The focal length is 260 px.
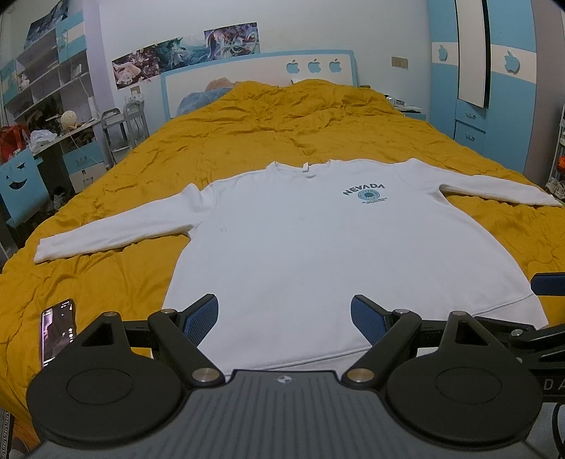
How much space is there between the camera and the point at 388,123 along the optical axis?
112.8cm

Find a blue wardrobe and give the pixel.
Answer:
(494,88)

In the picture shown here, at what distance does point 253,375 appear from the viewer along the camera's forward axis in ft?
0.20

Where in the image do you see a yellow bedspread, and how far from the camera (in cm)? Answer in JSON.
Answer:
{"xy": [283, 117], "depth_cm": 138.8}

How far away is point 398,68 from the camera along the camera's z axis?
6.058 feet

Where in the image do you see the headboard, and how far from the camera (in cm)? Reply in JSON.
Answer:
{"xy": [268, 67], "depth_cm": 178.9}

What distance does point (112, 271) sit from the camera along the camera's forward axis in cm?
39.5

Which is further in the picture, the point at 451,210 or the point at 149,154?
the point at 149,154

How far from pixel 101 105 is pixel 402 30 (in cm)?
271.3

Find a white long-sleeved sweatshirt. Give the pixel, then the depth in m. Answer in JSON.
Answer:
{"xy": [318, 240], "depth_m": 0.397}

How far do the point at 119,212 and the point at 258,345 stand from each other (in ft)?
1.85

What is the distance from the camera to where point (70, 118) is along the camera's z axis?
1.39 m

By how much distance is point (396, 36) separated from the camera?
1.66 meters

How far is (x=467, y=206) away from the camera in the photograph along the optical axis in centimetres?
44.2

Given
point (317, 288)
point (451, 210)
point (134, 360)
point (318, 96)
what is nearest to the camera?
point (134, 360)

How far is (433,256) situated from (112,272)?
52.5cm

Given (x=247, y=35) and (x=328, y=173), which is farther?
(x=247, y=35)

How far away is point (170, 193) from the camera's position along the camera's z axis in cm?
66.7

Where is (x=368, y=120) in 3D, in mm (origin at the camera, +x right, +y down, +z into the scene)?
(427, -565, 1160)

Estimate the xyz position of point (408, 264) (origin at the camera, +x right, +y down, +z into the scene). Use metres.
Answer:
(0.170, 0.040, 0.326)

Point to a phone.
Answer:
(58, 332)

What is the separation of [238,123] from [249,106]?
22.4 centimetres
